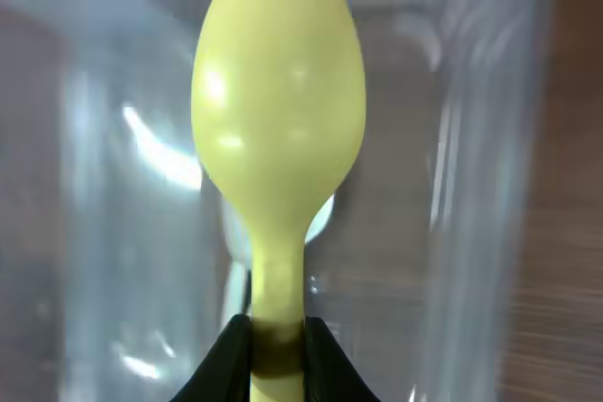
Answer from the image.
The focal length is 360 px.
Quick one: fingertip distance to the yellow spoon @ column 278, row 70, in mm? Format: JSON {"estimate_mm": 65}
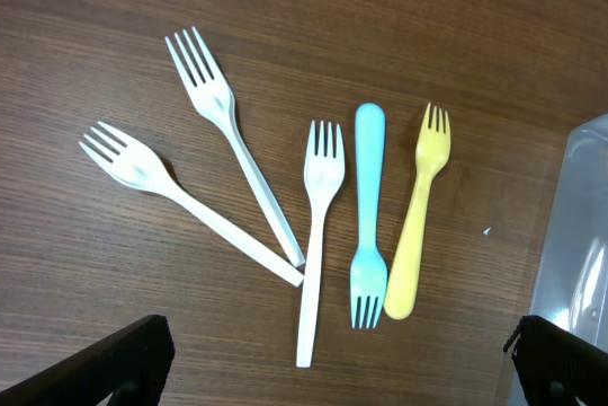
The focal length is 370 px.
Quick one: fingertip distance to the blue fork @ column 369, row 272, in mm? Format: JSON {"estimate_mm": 152}
